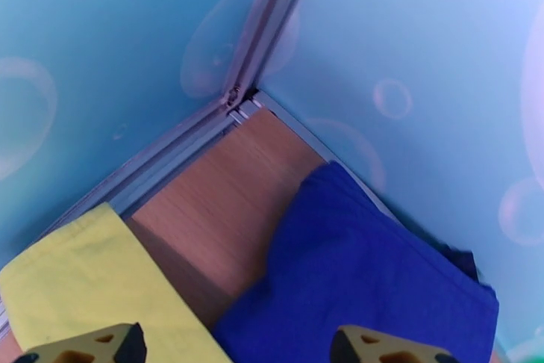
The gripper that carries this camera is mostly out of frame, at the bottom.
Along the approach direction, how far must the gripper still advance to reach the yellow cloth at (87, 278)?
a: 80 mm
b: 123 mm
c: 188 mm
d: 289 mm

b

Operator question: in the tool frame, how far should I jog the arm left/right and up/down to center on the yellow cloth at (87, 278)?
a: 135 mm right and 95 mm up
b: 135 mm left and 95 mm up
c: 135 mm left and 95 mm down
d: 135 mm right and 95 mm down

c

